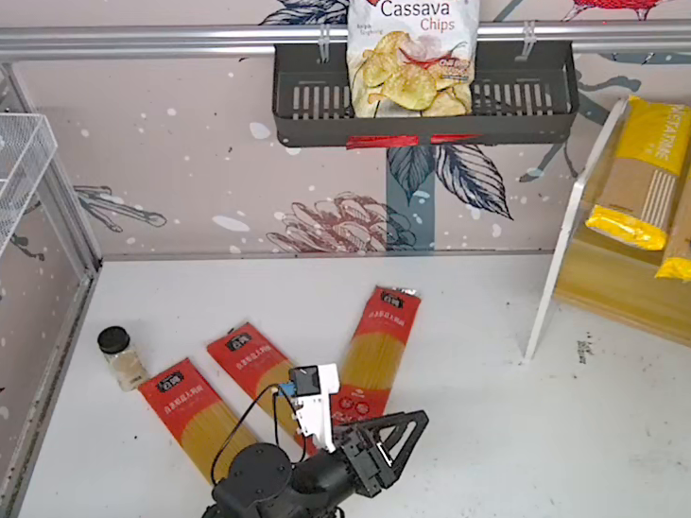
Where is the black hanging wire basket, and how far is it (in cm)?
(525, 93), 95.9 cm
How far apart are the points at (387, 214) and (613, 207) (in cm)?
51.1
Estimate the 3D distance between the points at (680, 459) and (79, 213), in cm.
105.3
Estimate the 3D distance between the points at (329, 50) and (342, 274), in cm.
43.6
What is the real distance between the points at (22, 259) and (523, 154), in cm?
82.2
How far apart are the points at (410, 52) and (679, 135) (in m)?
0.360
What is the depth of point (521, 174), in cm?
116.9
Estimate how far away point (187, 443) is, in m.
0.984
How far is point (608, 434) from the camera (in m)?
1.001
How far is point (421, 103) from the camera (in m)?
0.886
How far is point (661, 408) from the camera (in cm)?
105.0
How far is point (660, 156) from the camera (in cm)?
85.0
